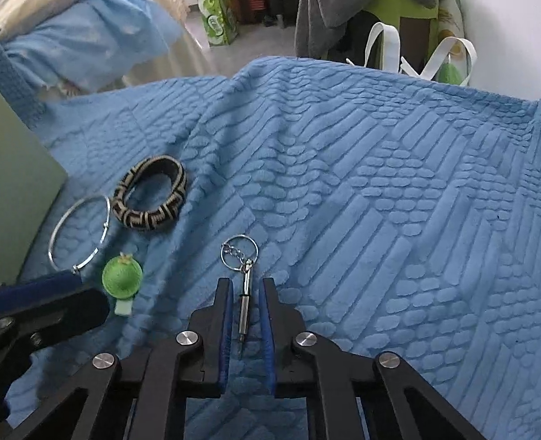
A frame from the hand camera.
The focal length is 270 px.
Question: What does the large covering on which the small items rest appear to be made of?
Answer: It appears to be made of quilted fabric.

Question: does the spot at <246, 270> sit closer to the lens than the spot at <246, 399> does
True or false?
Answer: False.

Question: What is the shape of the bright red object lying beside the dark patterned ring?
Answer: The object is green, not red, and has a rounded top.

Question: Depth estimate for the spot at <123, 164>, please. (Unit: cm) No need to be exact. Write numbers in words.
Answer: Nineteen centimetres.

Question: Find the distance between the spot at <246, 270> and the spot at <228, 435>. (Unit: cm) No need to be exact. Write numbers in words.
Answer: Nine centimetres.

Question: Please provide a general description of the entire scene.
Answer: Several small items, including a dark patterned ring, a pale ring, a small green object and a slender metallic piece with a looped end, lie on a blue quilted cloth. Dark gripper parts reach in from the bottom and left edges. White straps and other partly visible items appear in the background.

